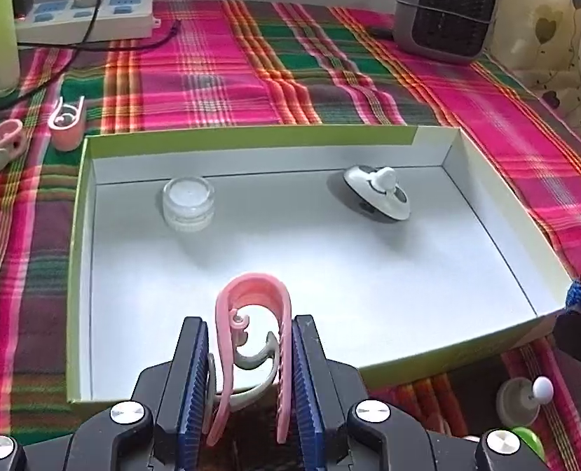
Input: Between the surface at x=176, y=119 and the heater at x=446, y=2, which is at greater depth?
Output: The heater at x=446, y=2.
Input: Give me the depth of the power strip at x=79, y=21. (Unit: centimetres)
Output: 33.8 centimetres.
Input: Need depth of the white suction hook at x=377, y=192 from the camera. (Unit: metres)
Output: 0.235 metres.
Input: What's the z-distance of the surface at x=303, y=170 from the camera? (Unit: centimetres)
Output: 26.6 centimetres.
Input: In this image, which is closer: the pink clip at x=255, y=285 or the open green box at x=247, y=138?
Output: The pink clip.
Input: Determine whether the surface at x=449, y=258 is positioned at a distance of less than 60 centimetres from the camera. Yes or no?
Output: Yes.
